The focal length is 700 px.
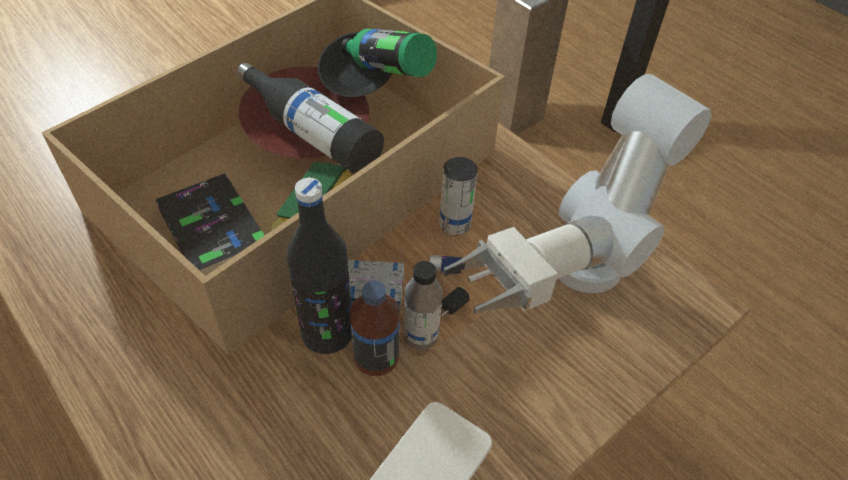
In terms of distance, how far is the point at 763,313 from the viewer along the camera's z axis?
208.1cm

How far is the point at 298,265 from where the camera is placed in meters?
0.854

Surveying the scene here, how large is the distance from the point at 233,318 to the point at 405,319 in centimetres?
23.5

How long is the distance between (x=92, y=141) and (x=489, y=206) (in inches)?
25.54

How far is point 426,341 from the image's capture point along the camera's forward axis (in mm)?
988

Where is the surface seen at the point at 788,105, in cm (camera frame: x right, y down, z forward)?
(143.5, -52.9, 273.8)

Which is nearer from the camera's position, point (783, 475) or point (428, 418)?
point (428, 418)

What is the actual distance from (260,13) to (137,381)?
3.027ft

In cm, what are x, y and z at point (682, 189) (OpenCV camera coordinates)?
(89.7, -17.5, 241.2)

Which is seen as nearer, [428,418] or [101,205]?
[428,418]

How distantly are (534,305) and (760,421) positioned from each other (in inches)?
51.17

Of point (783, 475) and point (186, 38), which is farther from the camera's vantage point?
point (783, 475)

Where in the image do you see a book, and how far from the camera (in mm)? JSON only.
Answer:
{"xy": [209, 222], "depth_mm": 1111}

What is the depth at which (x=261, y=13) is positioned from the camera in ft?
5.106

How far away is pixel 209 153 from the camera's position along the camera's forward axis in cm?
125.3

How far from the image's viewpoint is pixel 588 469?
1750mm

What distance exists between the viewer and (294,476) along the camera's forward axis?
87.9 cm

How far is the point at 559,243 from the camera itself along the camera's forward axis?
88.8cm
